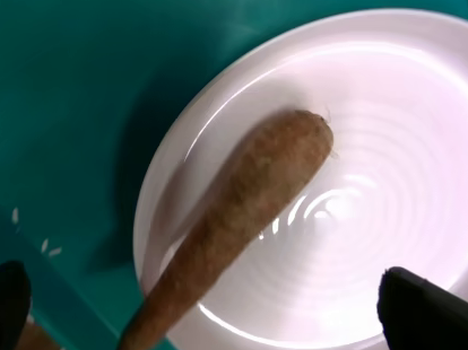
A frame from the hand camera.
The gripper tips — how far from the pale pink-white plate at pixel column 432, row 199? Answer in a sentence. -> The distance from the fingertips to the pale pink-white plate at pixel column 432, row 199 is 13.1 centimetres.
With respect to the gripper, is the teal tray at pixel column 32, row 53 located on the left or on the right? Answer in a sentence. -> Relative to the gripper, the teal tray at pixel column 32, row 53 is on the left.
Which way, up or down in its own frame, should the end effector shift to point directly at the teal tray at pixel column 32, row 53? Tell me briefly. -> It's up.
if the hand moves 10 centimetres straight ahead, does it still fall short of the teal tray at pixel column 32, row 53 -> No.
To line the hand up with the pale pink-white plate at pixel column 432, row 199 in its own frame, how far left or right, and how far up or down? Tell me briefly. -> Go 10.6 centimetres right and 2.3 centimetres down.
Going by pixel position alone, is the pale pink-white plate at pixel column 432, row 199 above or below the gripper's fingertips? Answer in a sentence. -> In the frame, the pale pink-white plate at pixel column 432, row 199 is above the gripper's fingertips.
